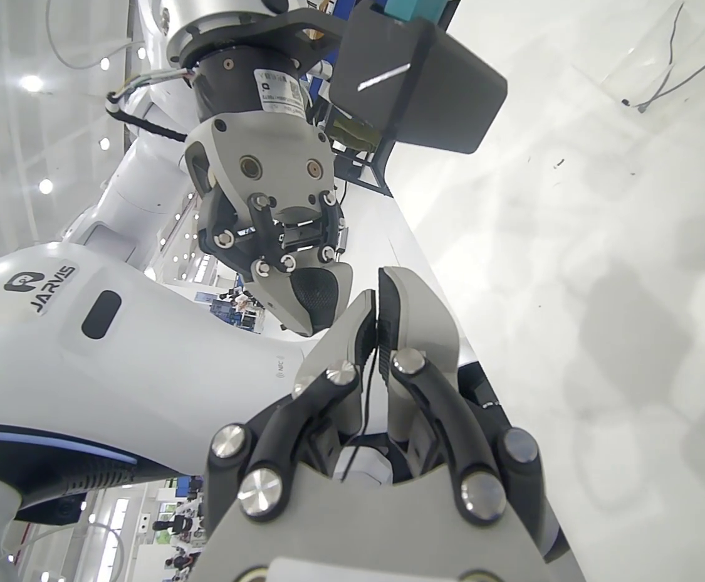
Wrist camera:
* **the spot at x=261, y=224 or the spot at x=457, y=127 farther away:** spot at x=261, y=224
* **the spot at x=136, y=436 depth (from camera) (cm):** 33
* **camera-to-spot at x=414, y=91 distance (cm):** 8
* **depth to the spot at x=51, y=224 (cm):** 388
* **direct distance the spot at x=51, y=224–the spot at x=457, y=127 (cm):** 566
